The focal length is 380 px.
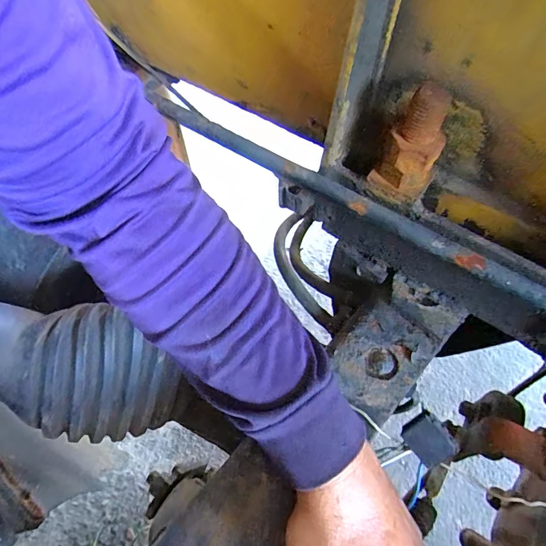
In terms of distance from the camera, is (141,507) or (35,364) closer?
(35,364)

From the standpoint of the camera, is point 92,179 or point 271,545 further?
point 271,545

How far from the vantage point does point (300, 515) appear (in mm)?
224

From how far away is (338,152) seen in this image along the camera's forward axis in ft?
0.94

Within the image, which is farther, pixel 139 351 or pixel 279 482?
pixel 139 351

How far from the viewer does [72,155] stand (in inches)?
7.68

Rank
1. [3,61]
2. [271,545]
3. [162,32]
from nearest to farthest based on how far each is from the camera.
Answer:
1. [3,61]
2. [271,545]
3. [162,32]

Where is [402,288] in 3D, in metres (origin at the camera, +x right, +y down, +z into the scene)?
(0.113, 0.013, 0.331)

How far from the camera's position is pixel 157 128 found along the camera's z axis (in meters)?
0.23

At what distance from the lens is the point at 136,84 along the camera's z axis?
0.716 feet

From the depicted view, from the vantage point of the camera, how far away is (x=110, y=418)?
316 mm

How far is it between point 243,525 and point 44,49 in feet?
0.97

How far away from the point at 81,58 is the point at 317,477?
10.02 inches

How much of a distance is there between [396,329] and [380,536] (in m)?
0.15

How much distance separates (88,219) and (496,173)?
10.50 inches

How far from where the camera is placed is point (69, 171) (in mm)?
199

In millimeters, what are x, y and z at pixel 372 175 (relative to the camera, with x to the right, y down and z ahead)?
(73, -71, 276)

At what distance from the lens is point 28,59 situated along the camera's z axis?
0.17 metres

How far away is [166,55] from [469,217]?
1.023ft

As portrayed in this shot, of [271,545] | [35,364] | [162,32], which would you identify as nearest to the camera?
[271,545]

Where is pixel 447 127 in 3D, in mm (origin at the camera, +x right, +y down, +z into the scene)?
(117, -98, 256)

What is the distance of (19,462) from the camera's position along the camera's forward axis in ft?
1.48

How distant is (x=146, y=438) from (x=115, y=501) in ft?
0.43
